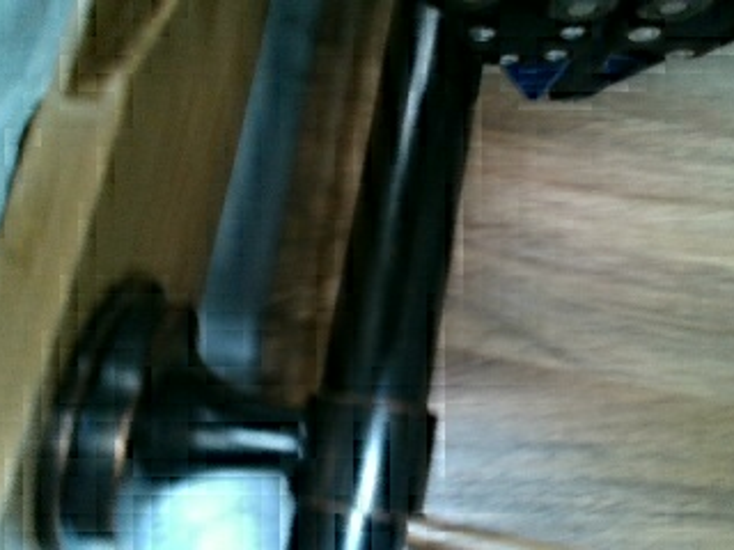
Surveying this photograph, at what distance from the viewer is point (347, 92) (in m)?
0.220

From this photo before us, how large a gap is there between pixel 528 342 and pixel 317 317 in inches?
2.46

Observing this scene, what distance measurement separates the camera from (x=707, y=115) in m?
0.226

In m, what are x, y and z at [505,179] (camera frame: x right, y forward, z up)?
(0.043, 0.216, 0.029)

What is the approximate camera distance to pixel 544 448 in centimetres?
20.2

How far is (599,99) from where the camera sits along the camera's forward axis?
0.736 ft

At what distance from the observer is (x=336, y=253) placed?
0.687 ft

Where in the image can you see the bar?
[395,285]

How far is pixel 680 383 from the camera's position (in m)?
0.208

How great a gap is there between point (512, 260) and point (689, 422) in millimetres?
71

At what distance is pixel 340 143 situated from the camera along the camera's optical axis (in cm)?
21.6

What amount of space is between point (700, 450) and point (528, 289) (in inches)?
2.71

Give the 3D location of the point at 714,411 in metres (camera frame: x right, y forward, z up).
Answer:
(0.104, 0.207, -0.041)

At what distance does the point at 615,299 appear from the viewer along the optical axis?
21.1cm
